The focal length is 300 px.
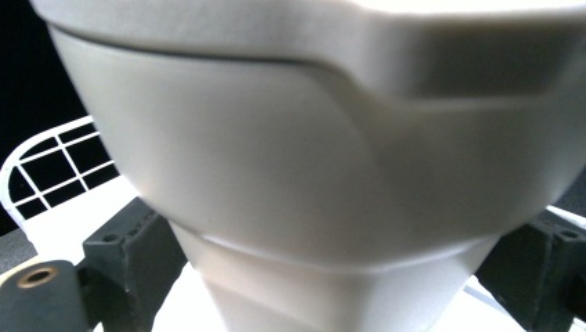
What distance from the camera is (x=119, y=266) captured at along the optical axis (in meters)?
0.064

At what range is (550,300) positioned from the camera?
0.067 meters

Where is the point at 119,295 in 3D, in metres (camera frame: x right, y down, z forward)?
(-0.038, 0.029, 0.066)

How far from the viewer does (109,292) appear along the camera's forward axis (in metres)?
0.066

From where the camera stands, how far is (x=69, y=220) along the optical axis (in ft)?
0.657

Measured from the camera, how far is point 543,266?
0.215 feet

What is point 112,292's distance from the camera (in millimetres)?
66

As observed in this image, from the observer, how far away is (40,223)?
19.6 centimetres

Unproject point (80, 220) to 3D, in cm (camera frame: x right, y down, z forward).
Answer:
(-14.3, 3.7, 20.2)

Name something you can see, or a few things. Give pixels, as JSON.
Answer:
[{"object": "container", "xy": [277, 151]}]

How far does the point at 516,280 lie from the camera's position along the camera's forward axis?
0.072 meters
